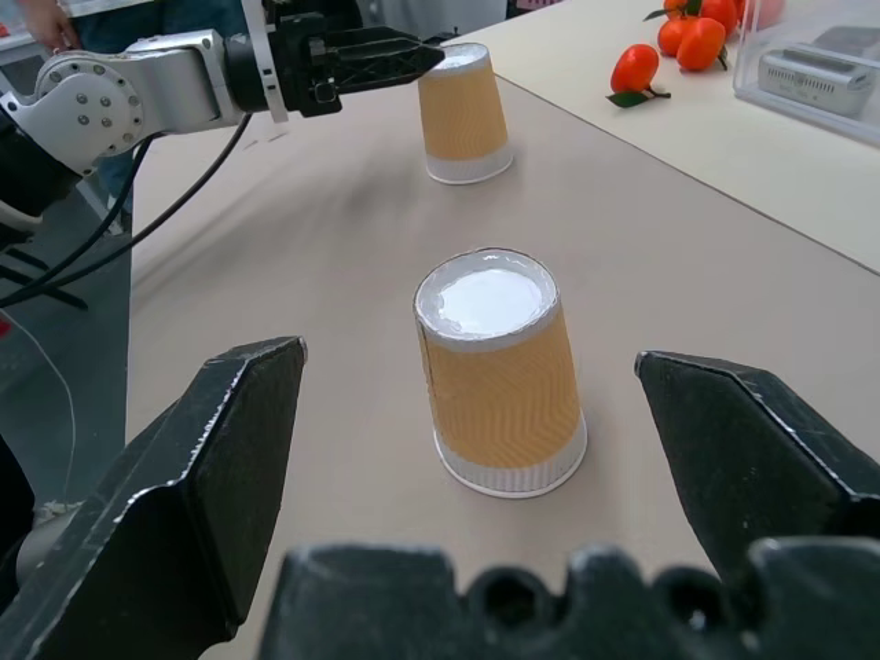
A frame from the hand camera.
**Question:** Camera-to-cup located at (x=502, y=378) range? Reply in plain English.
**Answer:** Around 19.2 cm.

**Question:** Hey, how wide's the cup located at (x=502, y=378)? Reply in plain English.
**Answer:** About 5.7 cm, judging by the image.

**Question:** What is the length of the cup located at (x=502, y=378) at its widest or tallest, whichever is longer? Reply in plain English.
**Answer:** Roughly 10.4 cm.

